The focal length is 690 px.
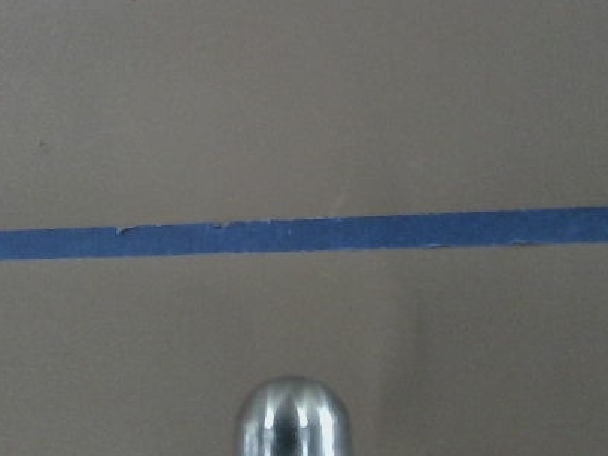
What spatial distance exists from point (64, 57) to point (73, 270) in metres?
0.074

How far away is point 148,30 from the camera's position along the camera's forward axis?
22.6 cm

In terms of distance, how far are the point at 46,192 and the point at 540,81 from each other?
157 mm

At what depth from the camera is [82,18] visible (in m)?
0.230

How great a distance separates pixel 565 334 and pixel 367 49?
99 mm

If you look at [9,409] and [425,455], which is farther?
[9,409]

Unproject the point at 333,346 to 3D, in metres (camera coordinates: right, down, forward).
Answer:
(0.008, 0.034, 0.202)

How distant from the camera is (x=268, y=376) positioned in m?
0.204

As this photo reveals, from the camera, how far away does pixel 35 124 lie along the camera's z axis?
228 millimetres

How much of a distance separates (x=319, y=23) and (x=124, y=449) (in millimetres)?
143

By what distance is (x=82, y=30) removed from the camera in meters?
0.230

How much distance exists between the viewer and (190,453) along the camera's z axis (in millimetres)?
205

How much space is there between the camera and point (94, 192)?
8.69 inches

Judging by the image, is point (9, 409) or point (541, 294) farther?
point (9, 409)

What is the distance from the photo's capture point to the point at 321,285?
0.205m

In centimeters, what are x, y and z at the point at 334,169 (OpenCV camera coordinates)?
(0.9, -1.8, 20.9)

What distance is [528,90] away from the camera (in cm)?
20.3

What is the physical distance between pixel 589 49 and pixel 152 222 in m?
0.139

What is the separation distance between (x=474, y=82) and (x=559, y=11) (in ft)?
0.104

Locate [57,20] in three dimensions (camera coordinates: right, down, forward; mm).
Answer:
(-86, -72, 232)
